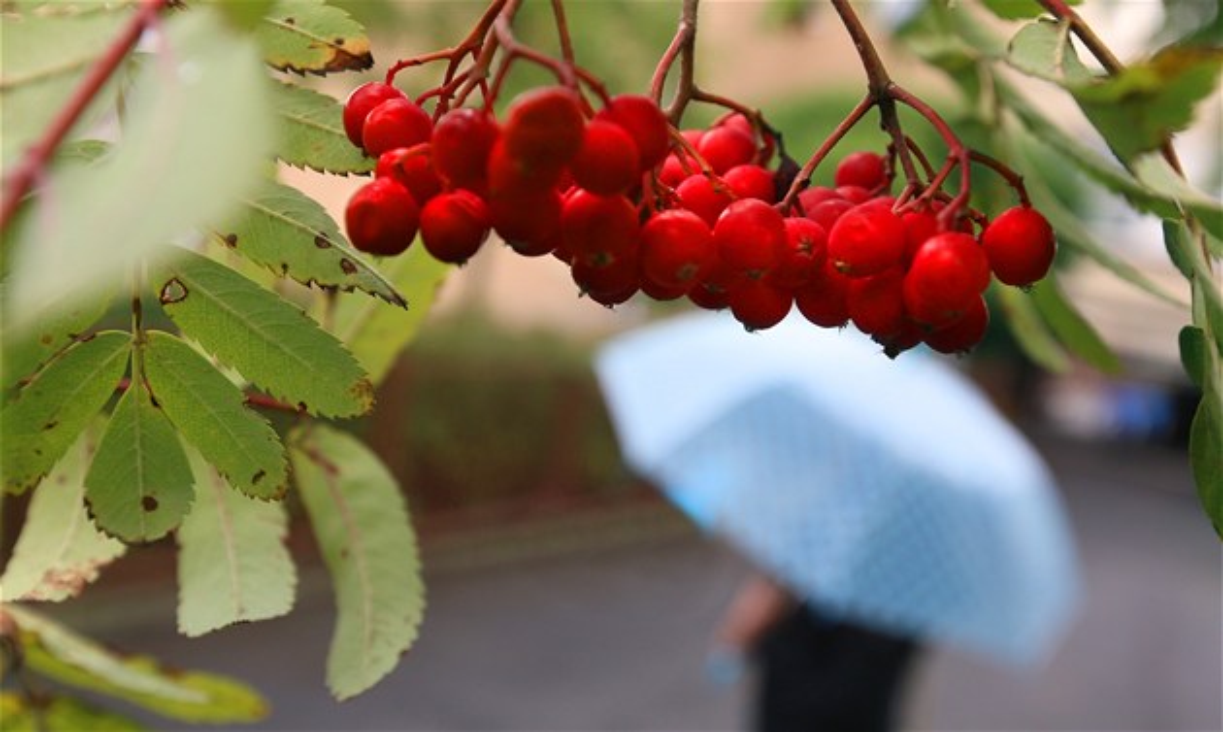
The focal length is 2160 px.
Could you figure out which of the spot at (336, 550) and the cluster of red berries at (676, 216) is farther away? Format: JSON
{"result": "spot at (336, 550)"}
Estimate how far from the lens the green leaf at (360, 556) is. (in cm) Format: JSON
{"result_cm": 33.5}
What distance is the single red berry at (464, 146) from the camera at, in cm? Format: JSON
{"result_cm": 25.6}
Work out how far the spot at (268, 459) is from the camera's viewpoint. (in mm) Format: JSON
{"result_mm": 285}
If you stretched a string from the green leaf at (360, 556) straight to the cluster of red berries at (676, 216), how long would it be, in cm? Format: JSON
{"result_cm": 9.4}
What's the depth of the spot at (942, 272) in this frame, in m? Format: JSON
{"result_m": 0.276}
